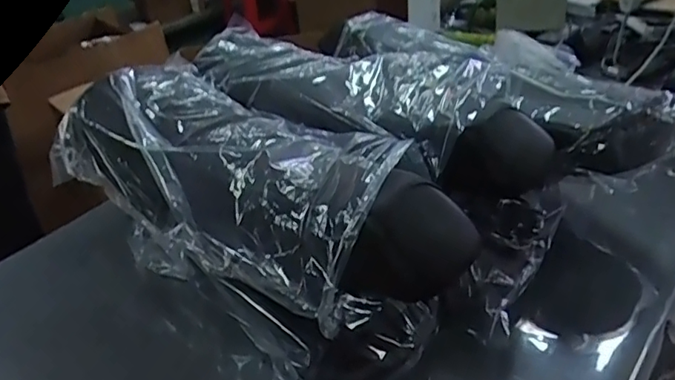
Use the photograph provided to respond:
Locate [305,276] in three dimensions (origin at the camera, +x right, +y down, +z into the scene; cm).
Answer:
(-2.9, 7.9, 50.4)

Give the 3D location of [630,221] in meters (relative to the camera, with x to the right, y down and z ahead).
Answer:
(0.426, 0.046, 0.805)

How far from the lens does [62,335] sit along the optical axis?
754mm

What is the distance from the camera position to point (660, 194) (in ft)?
2.673

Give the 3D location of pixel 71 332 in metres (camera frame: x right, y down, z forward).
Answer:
(-0.365, 0.195, 0.762)

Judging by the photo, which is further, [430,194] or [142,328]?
[142,328]

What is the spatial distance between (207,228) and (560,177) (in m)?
0.448

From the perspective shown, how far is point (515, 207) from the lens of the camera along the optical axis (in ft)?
2.284

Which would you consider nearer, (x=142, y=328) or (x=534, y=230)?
(x=534, y=230)

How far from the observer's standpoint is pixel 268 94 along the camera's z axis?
0.768m

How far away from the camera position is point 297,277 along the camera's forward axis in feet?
1.666

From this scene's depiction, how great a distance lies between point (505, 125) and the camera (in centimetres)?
66.4

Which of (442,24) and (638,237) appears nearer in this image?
(638,237)

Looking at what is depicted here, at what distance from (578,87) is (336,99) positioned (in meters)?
0.336

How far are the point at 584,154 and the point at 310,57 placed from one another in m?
0.417

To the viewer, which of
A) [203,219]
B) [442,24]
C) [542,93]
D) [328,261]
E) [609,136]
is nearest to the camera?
[328,261]

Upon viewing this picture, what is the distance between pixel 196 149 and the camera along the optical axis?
62.1 centimetres

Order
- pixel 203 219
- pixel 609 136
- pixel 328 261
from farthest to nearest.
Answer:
pixel 609 136 → pixel 203 219 → pixel 328 261

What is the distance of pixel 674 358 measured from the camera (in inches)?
32.83

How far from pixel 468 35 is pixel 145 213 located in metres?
0.870

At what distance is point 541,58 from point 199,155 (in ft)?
2.860

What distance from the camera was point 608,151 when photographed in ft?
2.170

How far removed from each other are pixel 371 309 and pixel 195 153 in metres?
0.258
